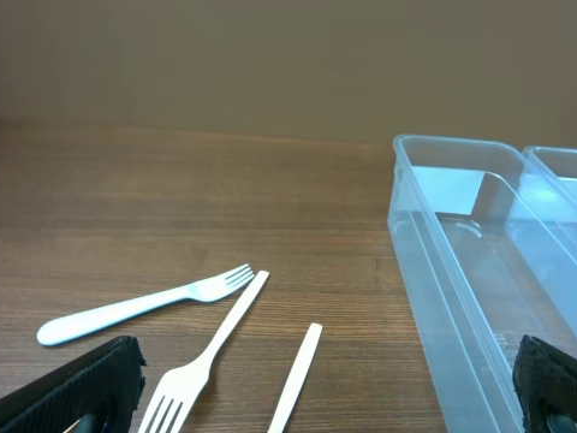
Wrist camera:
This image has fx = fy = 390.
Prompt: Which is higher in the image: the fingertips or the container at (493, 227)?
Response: the container at (493, 227)

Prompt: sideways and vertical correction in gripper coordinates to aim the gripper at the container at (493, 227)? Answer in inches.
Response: 7.4 inches right and 5.3 inches down

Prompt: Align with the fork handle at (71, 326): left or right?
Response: left

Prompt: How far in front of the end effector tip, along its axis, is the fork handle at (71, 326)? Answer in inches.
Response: roughly 5.8 inches

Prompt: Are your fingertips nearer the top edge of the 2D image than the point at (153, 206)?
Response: no

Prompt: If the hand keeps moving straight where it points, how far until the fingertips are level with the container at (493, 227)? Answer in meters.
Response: roughly 0.326 meters

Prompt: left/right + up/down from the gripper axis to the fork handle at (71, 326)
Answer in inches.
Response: 7.4 inches left and 4.9 inches down

